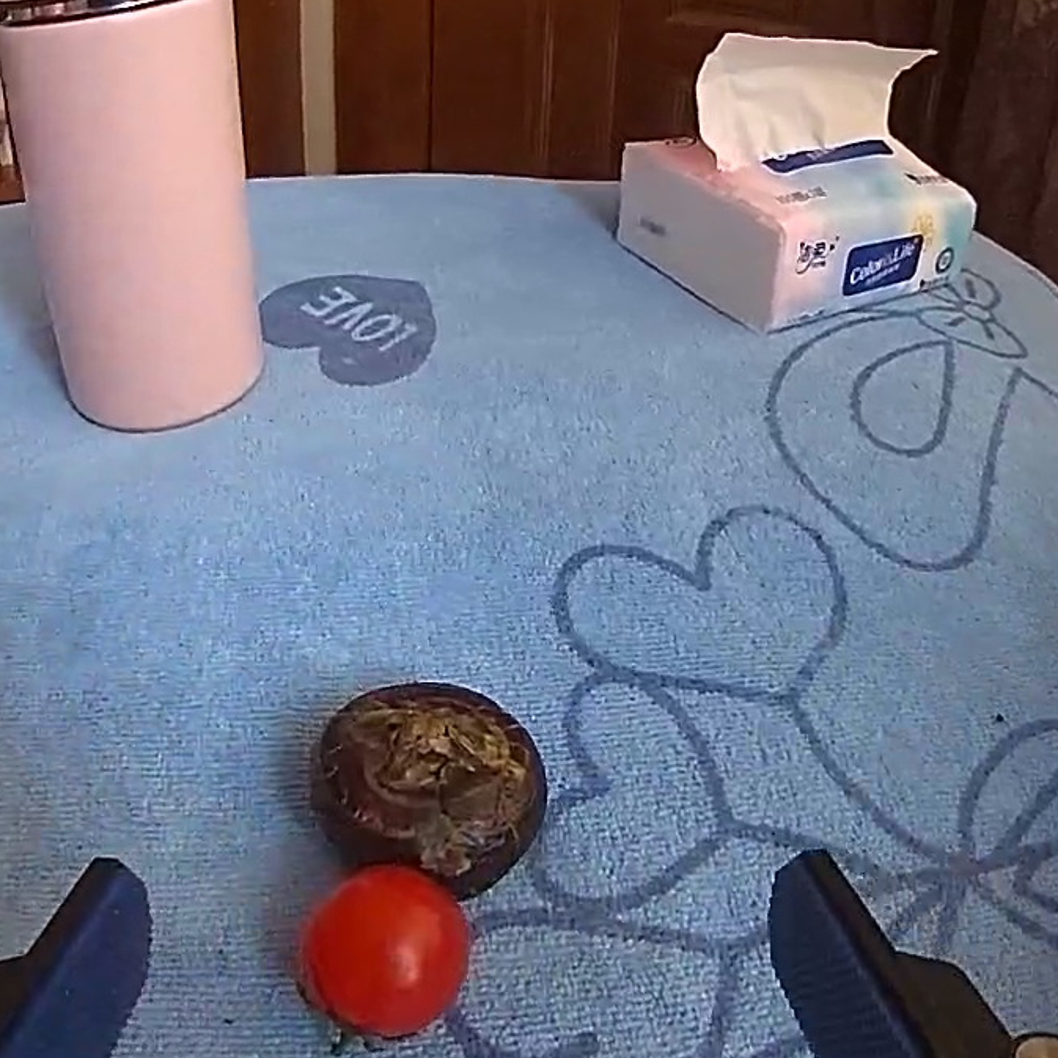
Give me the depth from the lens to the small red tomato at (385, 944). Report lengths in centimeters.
The small red tomato at (385, 944) sits about 13.9cm away.
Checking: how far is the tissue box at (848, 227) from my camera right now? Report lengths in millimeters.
I'd say 309mm.
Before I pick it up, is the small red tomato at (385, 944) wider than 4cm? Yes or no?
no
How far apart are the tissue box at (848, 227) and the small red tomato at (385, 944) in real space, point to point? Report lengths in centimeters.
Around 29.5cm, point to point.
